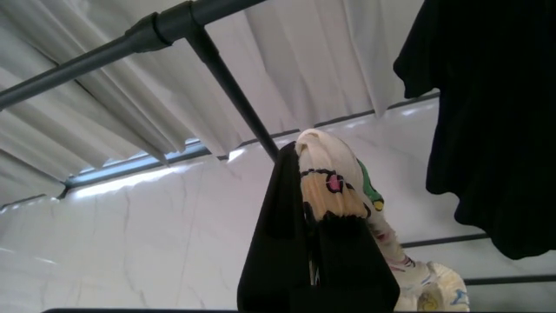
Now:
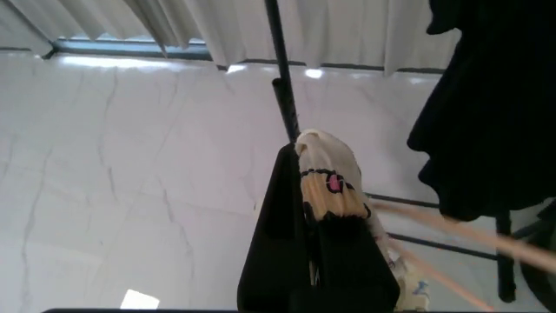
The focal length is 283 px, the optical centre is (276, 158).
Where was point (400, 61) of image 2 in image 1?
[387, 99]
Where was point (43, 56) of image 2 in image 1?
[58, 197]
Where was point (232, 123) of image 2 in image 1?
[247, 208]
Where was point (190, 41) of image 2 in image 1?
[186, 142]
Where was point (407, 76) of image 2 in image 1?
[399, 110]
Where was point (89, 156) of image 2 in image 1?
[118, 284]
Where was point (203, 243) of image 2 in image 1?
out of view
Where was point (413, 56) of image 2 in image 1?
[398, 92]
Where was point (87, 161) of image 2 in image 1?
[117, 291]
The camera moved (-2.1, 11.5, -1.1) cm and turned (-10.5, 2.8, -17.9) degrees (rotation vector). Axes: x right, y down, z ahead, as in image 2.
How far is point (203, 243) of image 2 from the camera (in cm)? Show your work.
Same point in image 1: out of view, so can't triangulate
Estimated depth ≈ 121.7 cm
